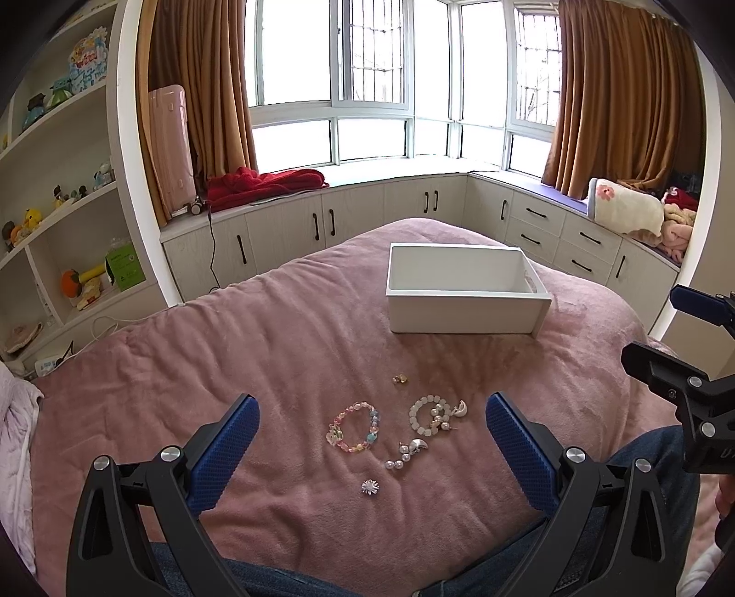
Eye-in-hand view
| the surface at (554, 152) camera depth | 138.2 centimeters |
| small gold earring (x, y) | (401, 379) |
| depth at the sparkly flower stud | 30.0 centimeters |
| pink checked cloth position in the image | not found |
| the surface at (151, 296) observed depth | 61.9 centimeters |
